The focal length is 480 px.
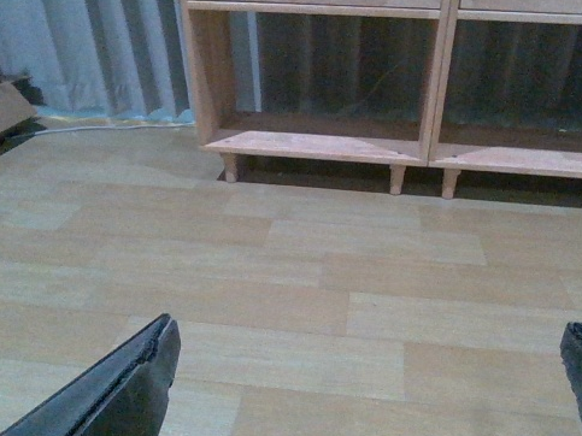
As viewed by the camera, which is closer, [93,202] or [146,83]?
[93,202]

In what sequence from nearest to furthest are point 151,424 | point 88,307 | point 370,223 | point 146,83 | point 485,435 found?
1. point 151,424
2. point 485,435
3. point 88,307
4. point 370,223
5. point 146,83

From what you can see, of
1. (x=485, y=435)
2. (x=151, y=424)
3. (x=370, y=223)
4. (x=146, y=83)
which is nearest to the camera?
(x=151, y=424)

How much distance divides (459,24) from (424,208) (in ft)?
1.72

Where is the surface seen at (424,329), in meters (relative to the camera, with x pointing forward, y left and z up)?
(0.828, -0.236, -0.197)

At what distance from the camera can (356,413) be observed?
68.7 centimetres

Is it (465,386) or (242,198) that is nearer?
(465,386)

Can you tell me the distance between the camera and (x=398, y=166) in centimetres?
123.0

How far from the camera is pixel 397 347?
0.79 meters

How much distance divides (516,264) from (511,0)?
21.46 inches

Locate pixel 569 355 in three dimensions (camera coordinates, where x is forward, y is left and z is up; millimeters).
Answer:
(95, -58, -29)

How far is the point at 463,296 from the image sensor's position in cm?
89.6

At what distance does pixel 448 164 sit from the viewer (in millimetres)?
1192

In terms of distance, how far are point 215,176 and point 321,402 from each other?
0.81m

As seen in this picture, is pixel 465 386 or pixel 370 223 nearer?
pixel 465 386

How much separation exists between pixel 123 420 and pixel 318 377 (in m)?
0.70

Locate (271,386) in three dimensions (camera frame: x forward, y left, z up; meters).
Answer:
(0.736, 0.029, -0.259)

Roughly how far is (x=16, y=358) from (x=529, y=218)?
1.11 m

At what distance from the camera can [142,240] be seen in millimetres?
1087

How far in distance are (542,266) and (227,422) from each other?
710 millimetres

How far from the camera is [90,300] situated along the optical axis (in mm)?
919

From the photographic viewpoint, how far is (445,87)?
3.579ft

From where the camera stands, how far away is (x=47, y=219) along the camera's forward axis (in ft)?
3.86
